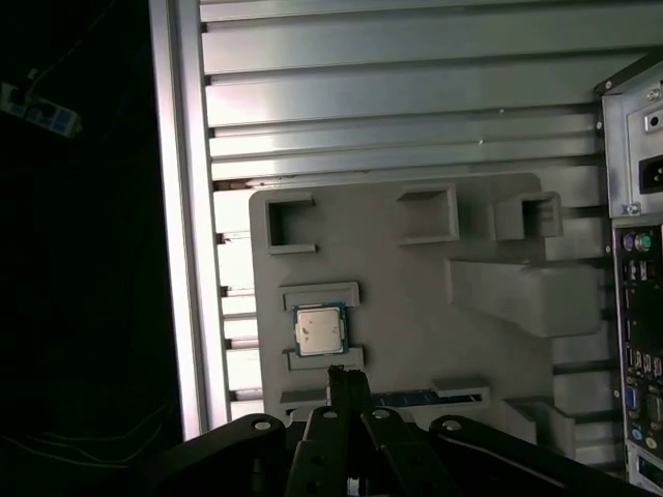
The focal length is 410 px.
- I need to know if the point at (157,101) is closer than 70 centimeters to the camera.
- Yes
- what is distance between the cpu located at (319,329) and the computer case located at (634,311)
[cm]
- 22.1 centimeters
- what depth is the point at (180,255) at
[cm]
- 30.7 centimeters
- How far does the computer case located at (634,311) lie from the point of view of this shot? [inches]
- 11.2 inches
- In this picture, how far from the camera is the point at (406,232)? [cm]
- 30.4 centimeters
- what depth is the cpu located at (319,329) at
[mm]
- 291 millimeters
